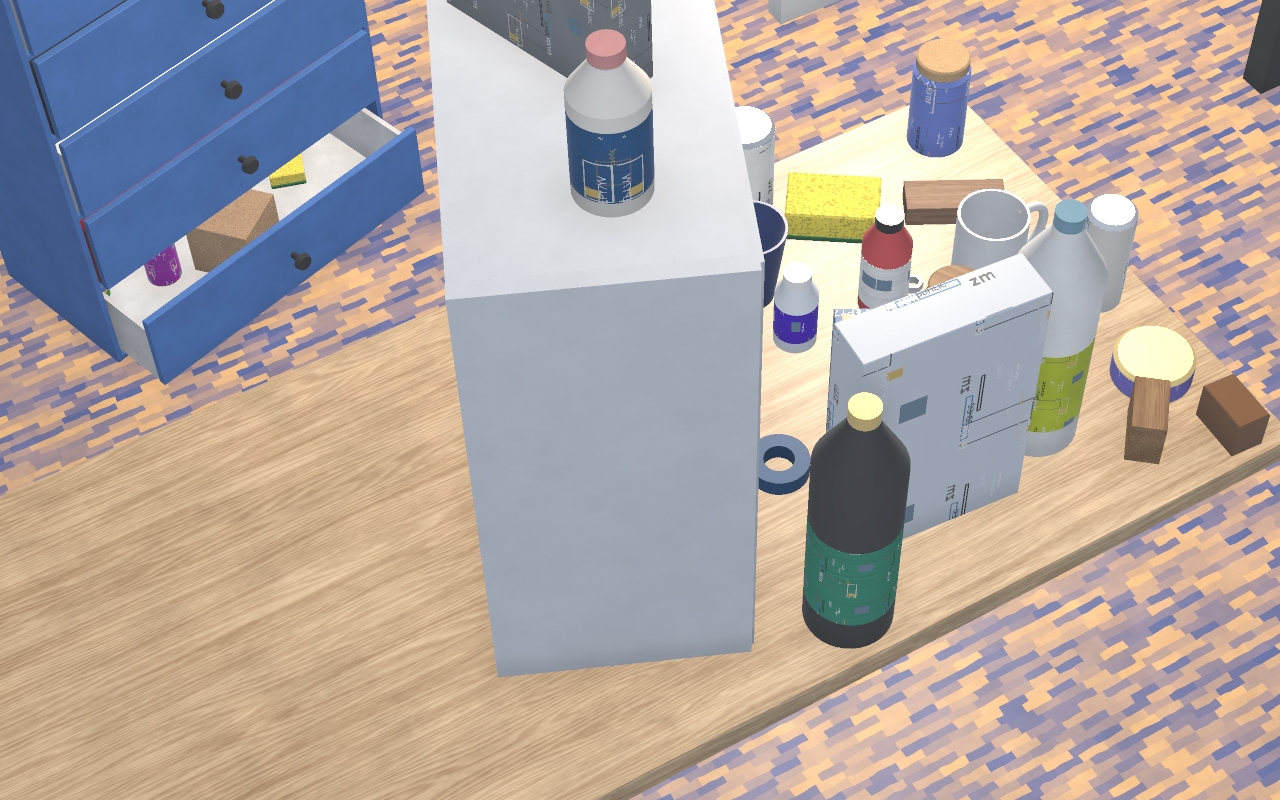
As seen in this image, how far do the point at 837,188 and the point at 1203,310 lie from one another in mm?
1095

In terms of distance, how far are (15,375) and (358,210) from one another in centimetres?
57.1

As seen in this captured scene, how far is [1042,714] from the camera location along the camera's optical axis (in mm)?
2869

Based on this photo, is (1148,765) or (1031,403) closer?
(1031,403)

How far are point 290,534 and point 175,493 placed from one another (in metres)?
0.133

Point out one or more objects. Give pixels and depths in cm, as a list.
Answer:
- block (1232, 414): 219.2 cm
- bottle (609, 129): 164.0 cm

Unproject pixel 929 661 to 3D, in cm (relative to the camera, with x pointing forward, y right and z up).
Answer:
(292.5, 38.6, -34.8)

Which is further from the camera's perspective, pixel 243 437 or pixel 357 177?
pixel 357 177

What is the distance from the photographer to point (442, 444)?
225.3cm

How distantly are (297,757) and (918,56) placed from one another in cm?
102.0

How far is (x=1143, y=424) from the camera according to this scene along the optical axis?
2178 millimetres

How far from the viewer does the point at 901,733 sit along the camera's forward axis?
2856 mm

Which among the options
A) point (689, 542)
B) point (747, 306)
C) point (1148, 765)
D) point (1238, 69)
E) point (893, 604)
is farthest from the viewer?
point (1238, 69)

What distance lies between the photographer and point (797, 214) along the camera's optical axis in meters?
2.393

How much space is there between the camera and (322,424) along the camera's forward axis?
227.4cm

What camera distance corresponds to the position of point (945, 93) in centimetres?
241.5

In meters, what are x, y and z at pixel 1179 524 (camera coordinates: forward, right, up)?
(3.056, 0.751, -0.173)

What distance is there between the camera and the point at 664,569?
1965 millimetres
